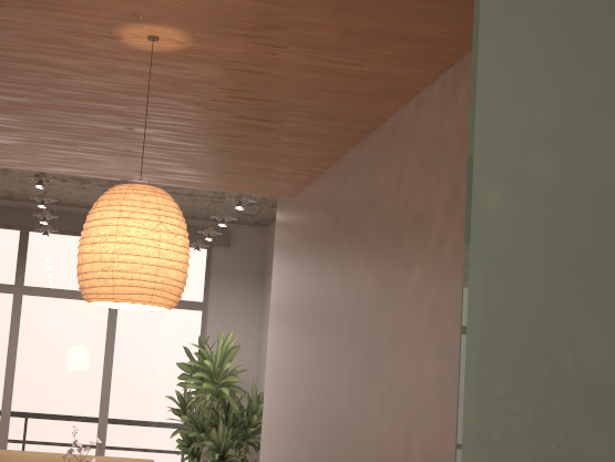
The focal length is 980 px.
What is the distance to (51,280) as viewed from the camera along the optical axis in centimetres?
1029

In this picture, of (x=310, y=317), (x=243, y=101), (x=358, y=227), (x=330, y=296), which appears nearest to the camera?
(x=243, y=101)

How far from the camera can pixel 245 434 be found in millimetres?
9775

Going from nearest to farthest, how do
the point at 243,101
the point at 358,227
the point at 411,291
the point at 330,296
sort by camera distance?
the point at 411,291 → the point at 243,101 → the point at 358,227 → the point at 330,296

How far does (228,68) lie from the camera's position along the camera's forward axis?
4014 mm

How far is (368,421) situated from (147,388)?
633cm

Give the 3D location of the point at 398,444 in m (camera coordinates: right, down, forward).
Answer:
(0.37, 0.87, 4.00)

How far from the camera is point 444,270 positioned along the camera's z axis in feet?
12.2

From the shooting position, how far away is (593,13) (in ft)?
3.38

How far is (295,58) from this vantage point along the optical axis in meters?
3.87

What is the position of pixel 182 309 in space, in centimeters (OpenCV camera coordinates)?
(-137, 86, 1059)

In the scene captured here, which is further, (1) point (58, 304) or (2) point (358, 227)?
(1) point (58, 304)

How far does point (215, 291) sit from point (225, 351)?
177 cm

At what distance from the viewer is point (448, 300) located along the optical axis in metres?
3.65

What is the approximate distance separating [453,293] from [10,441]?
297 inches

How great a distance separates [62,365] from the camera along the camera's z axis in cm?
1018

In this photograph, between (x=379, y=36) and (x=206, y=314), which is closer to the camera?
(x=379, y=36)

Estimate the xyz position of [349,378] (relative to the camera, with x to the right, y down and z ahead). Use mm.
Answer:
(202, 716, 4762)

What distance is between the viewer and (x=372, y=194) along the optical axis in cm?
471

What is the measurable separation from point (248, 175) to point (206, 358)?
3503mm

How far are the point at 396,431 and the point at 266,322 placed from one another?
6.45 m

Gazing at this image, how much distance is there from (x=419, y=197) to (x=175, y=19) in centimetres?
125
